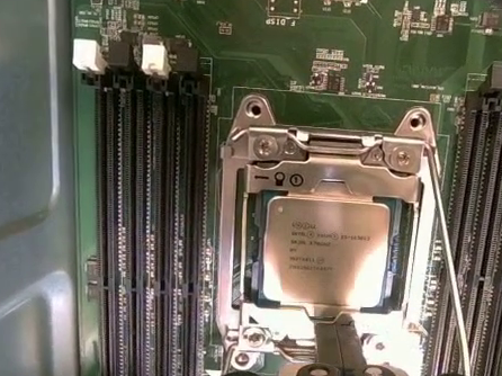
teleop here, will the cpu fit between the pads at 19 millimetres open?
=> no
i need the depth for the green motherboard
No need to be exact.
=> roughly 150 millimetres
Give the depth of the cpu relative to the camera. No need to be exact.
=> roughly 155 millimetres
